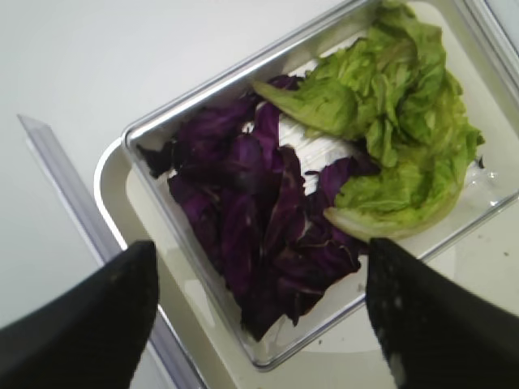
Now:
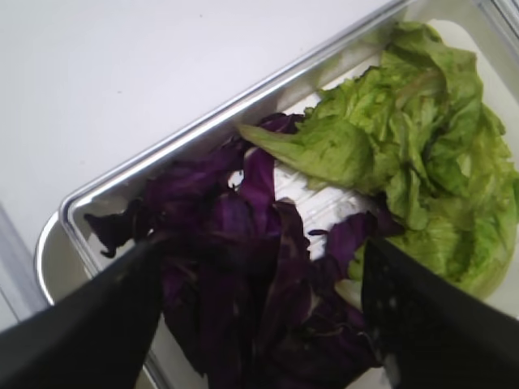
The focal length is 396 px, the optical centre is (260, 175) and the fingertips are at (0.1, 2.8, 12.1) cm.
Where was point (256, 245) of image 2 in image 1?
[264, 175]
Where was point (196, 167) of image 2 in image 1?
[220, 112]
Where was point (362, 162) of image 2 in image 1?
[349, 114]
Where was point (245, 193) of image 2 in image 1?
[256, 136]
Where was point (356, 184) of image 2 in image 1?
[343, 133]
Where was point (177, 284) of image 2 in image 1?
[203, 204]
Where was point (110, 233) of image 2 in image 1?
[154, 162]
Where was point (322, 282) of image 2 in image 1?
[314, 210]
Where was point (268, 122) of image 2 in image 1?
[276, 81]
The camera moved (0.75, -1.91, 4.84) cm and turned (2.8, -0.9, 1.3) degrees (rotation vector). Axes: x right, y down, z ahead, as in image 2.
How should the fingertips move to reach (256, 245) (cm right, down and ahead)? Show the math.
In image 1: (264, 175)
Lens distortion: small
Without the rotation = (264, 175) rotated by (-2.8, 0.9, -1.3) degrees = (270, 194)
Shift in y = 194 - 245 = -51 px
Pixels from centre = 194 - 175 = 19 px
Depth = (focal length * move down - pixels from centre * move ahead) / shift = (396 * (-1.91) - 19 * 4.84) / (-51) = (-756.36 - 91.96) / (-51) = -848.32 / (-51) = 16.6 cm
Right of the camera = (x - centre x) * depth / focal length = (256 - 260) * 16.6 / 396 = -0.2 cm
Down from the camera = (y - centre y) * depth / focal length = (245 - 175) * 16.6 / 396 = 2.9 cm
From the fingertips = (right, down, depth) - fingertips = (-0.2, 2.9, 16.6) - (0.1, 2.8, 12.1) = (-0.3, 0.1, 4.5) cm
Would closing now pinch that exact spot? no
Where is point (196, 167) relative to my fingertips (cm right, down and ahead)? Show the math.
In image 1: (220, 112)
Lens distortion: small
Without the rotation = (220, 112) rotated by (-2.8, 0.9, -1.3) degrees = (225, 133)
Shift in y = 133 - 167 = -34 px
Pixels from centre = 133 - 175 = -42 px
Depth = (focal length * move down - pixels from centre * move ahead) / shift = (396 * (-1.91) - (-42) * 4.84) / (-34) = (-756.36 - (-203.28)) / (-34) = -553.08 / (-34) = 16.3 cm
Right of the camera = (x - centre x) * depth / focal length = (196 - 260) * 16.3 / 396 = -2.6 cm
Down from the camera = (y - centre y) * depth / focal length = (167 - 175) * 16.3 / 396 = -0.3 cm
From the fingertips = (right, down, depth) - fingertips = (-2.6, -0.3, 16.3) - (0.1, 2.8, 12.1) = (-2.7, -3.1, 4.2) cm
Would closing now pinch that exact spot? no
